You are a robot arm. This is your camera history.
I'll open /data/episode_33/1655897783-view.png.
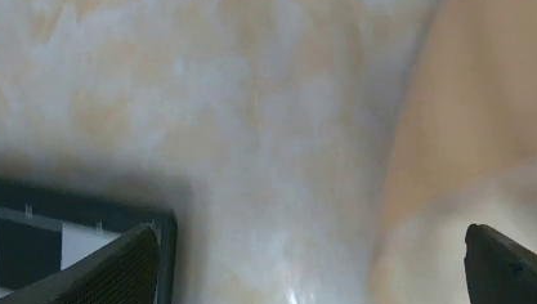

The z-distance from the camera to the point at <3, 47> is 26.6 cm.
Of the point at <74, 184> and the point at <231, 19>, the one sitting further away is the point at <74, 184>.
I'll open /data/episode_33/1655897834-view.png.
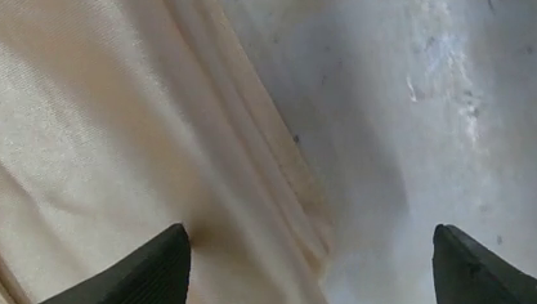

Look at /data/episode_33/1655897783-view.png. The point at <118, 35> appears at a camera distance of 24.2 cm.
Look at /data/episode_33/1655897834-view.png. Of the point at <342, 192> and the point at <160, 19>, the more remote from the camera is the point at <342, 192>.
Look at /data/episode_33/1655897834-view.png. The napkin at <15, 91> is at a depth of 15.6 cm.
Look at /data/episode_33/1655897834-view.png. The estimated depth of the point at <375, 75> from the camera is 15.6 cm.
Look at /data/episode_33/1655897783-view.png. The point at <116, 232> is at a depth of 22.7 cm.
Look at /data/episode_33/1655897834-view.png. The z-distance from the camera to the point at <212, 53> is 15.0 cm.
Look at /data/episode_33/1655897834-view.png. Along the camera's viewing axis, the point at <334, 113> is 15.9 cm out.
